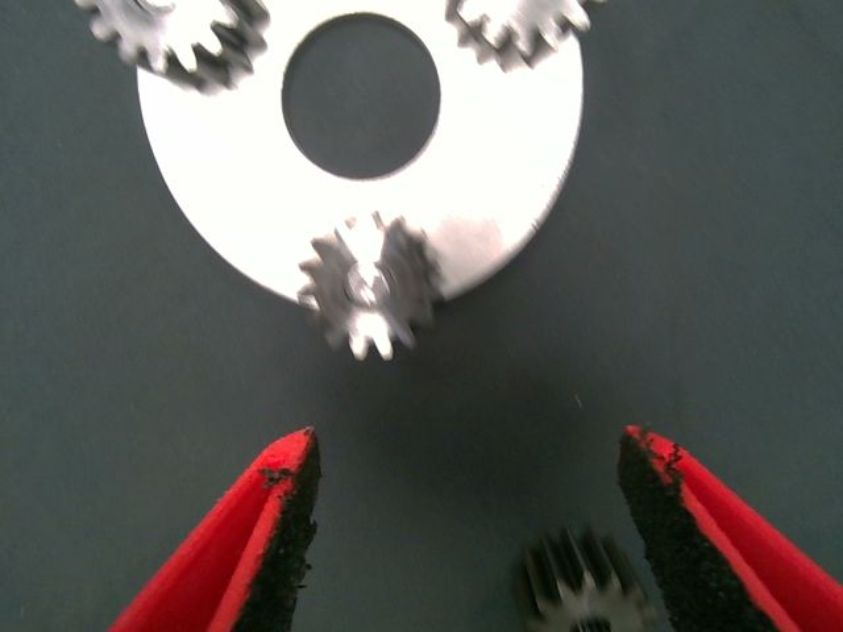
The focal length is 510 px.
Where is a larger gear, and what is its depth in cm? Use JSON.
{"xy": [198, 42], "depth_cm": 12.8}
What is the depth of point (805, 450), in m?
0.203
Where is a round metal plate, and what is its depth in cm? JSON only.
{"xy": [481, 187], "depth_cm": 16.4}
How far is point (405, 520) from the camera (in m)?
0.203
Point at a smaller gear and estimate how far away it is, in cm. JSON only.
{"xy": [373, 275], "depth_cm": 14.0}
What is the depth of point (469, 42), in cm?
15.2
